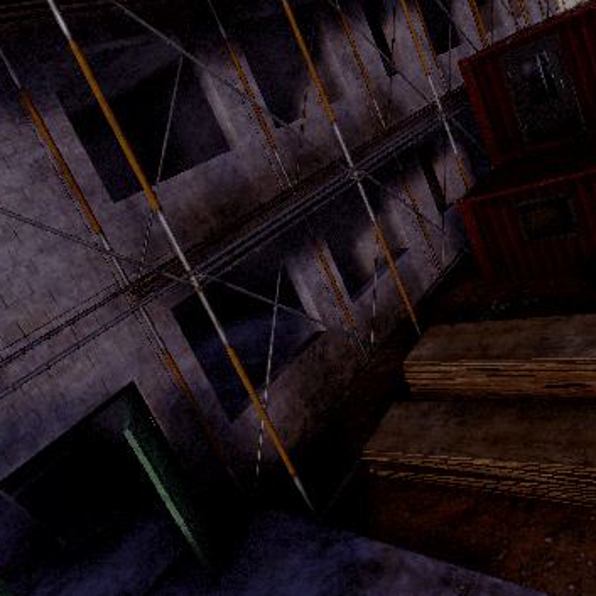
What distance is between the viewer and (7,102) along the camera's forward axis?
6.95 metres

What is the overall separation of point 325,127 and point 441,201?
705 centimetres

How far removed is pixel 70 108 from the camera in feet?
46.5

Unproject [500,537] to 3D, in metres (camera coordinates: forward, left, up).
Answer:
(6.76, -2.47, -2.90)

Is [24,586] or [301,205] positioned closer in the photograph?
[301,205]

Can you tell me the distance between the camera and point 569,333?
311 inches

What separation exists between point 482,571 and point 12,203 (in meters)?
7.32

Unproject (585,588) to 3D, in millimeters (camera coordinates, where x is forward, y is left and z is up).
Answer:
(5771, -2978, -2987)

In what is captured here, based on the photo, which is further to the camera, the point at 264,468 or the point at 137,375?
the point at 264,468

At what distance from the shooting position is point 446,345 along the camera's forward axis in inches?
359

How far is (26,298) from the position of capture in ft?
22.7

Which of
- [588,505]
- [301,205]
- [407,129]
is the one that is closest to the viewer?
[588,505]

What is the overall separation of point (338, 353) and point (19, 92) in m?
7.28

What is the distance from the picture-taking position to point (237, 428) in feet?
30.1

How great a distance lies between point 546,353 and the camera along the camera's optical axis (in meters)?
7.70

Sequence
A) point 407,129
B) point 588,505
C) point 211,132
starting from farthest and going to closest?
point 211,132, point 407,129, point 588,505

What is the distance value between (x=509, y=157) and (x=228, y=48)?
23.9ft

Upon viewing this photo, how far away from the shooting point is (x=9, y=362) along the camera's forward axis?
6.53m

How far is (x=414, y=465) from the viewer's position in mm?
7992

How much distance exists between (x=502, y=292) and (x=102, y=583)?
9030mm

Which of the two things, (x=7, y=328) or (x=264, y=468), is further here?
(x=264, y=468)

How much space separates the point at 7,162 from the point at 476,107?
1030cm

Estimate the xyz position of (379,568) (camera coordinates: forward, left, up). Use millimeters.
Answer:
(6919, -1009, -3327)
